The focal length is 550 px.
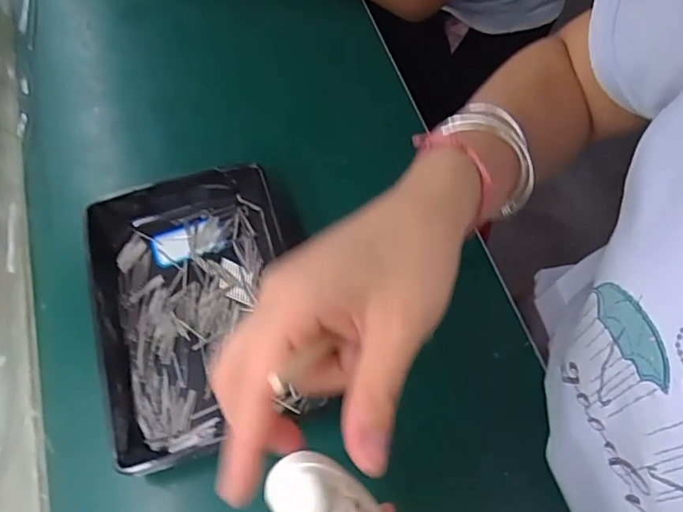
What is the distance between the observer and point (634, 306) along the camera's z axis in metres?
0.219

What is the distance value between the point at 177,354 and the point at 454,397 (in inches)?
6.89

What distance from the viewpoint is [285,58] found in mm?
592

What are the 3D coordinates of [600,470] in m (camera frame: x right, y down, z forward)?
(0.125, 0.103, 0.258)

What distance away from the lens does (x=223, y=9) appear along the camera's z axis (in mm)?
561

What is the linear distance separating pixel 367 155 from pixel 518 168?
1.334 ft

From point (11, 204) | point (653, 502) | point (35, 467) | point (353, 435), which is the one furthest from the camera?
point (11, 204)

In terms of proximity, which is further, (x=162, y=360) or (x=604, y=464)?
(x=162, y=360)

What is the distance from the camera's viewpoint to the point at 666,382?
0.206 meters

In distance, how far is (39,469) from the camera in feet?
1.060

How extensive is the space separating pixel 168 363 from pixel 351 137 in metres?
0.396

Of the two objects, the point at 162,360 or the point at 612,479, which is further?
the point at 162,360

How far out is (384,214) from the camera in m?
0.226

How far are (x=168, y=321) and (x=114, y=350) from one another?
0.115 ft

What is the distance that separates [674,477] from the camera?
20.7 centimetres

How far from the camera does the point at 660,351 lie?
0.208 metres

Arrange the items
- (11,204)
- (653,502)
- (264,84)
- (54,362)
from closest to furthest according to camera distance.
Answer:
(653,502) → (54,362) → (11,204) → (264,84)

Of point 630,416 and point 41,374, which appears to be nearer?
point 630,416

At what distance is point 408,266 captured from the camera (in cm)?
20.5

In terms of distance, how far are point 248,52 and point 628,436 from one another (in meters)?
0.516

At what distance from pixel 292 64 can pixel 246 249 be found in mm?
289

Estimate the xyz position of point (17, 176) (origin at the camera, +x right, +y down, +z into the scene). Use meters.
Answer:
(-0.231, -0.057, 0.409)

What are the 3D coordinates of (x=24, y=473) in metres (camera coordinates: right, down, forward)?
(-0.177, 0.122, 0.321)
